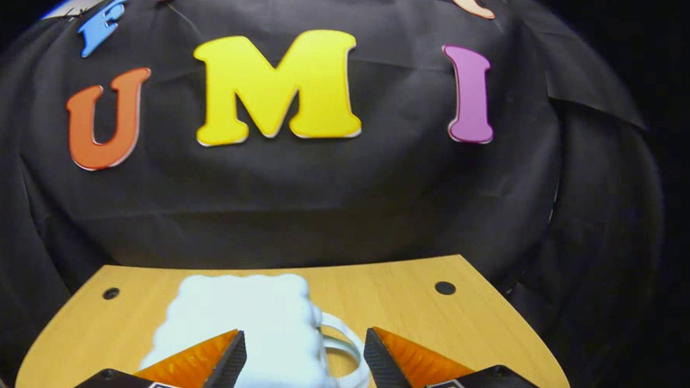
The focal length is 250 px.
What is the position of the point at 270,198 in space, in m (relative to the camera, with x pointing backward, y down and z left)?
(-0.501, 0.009, 0.158)

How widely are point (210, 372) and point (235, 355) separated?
0.031 metres

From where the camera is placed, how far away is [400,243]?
610mm

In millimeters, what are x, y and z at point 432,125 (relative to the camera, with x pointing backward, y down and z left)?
(-526, -184, -204)

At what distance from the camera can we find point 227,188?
47.6 cm

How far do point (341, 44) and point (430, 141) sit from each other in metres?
0.315

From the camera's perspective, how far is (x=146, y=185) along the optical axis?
0.430m

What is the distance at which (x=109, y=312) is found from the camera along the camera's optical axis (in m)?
0.277

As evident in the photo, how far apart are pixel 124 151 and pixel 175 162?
0.158m

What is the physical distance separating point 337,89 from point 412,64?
0.646 feet

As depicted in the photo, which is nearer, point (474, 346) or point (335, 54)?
point (474, 346)

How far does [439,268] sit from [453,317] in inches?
7.56

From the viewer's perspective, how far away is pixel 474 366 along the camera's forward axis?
0.900ft

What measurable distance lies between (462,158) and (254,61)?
21.11 inches

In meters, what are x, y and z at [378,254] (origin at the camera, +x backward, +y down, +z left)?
(-0.608, 0.173, -0.088)

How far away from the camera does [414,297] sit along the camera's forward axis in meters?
0.470

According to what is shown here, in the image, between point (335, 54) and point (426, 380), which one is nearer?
point (426, 380)

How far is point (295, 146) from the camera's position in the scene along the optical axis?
19.03 inches

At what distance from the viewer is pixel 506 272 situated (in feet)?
2.111

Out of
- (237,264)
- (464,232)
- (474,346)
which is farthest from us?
(464,232)

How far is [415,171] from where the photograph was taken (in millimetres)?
551

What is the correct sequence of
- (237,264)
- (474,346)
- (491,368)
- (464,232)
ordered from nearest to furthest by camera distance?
(491,368) → (474,346) → (237,264) → (464,232)
